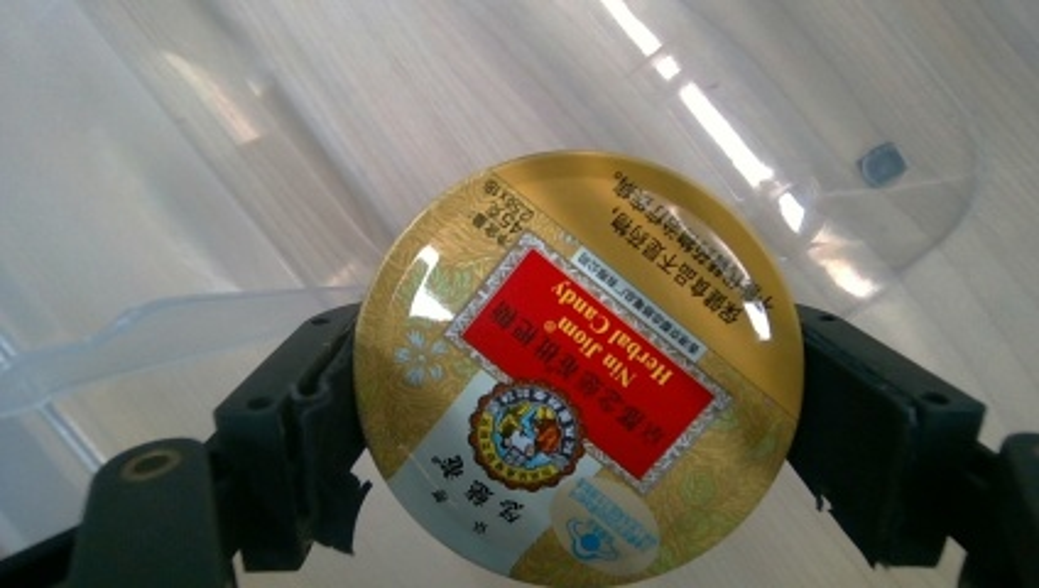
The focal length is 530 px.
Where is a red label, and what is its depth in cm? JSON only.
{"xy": [547, 331], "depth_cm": 7.2}
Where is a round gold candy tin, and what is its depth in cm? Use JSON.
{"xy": [579, 361], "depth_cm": 7.2}
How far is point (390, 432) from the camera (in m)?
0.075
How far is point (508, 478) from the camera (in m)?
0.074
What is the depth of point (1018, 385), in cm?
15.0
